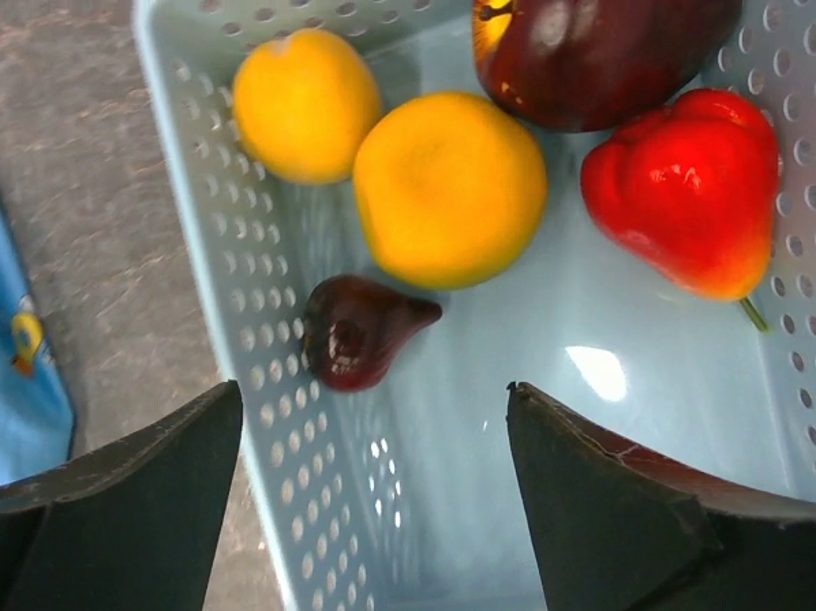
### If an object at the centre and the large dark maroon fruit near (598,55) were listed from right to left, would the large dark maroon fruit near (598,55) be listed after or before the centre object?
before

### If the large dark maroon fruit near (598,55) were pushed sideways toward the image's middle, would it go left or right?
left

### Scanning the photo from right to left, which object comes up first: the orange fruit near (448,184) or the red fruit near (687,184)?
the red fruit

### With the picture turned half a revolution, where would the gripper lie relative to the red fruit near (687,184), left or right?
right

